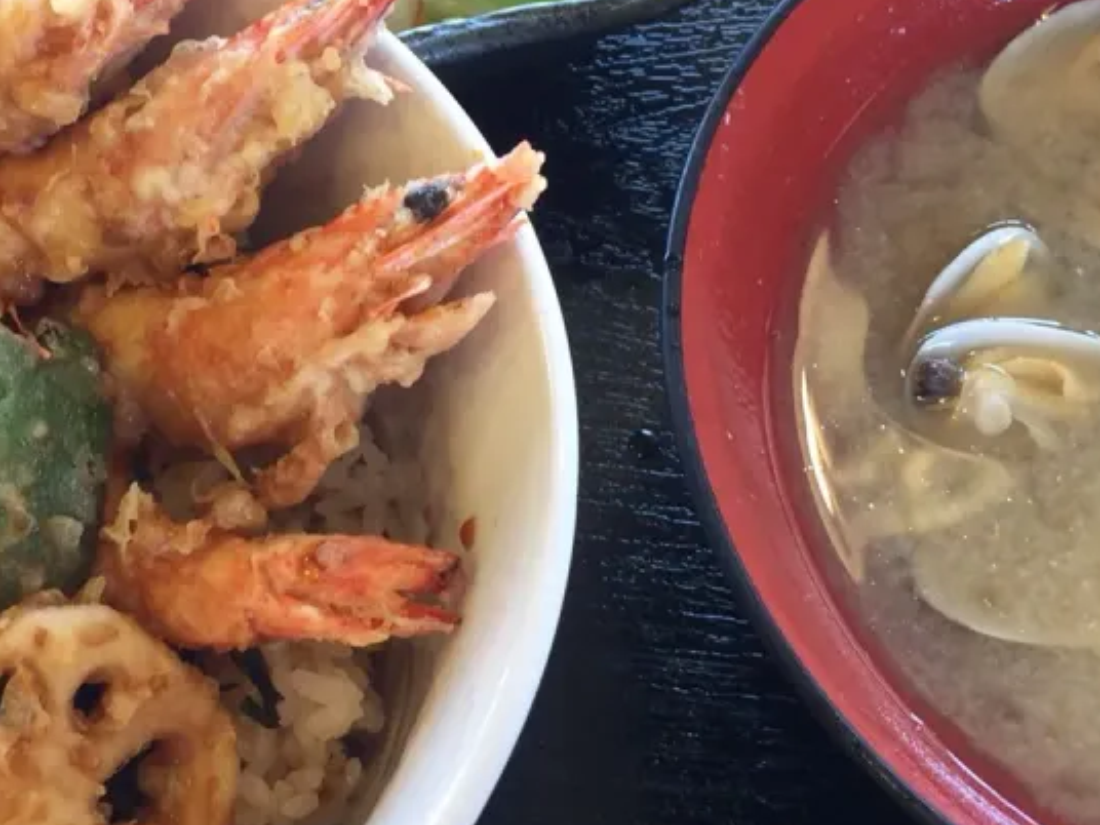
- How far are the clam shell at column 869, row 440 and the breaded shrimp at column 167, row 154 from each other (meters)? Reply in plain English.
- Roughly 0.101 m.
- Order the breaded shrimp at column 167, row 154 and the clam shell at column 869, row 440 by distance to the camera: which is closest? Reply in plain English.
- It looks like the breaded shrimp is nearer.
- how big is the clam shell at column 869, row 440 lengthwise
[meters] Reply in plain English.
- It comes to about 0.037 m.
